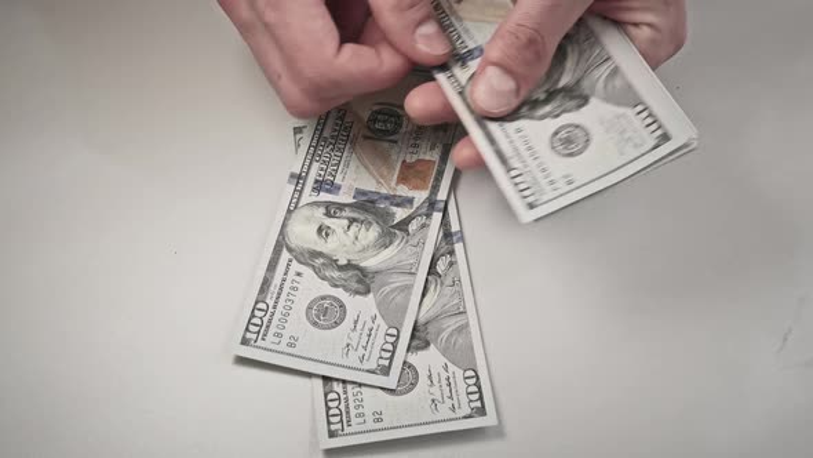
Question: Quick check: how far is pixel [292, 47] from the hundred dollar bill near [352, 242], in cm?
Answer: The straight-line distance between pixel [292, 47] and the hundred dollar bill near [352, 242] is 8.3 cm.

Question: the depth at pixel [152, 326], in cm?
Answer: Pixel [152, 326] appears at a camera distance of 43.7 cm.

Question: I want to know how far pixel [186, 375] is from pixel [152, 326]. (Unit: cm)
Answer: Going straight from pixel [186, 375] to pixel [152, 326] covers 2.6 cm.

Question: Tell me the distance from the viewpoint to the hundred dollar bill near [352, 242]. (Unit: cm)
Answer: The hundred dollar bill near [352, 242] is at a depth of 45.4 cm.

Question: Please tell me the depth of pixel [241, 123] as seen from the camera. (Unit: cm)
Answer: Pixel [241, 123] sits 47.7 cm from the camera.

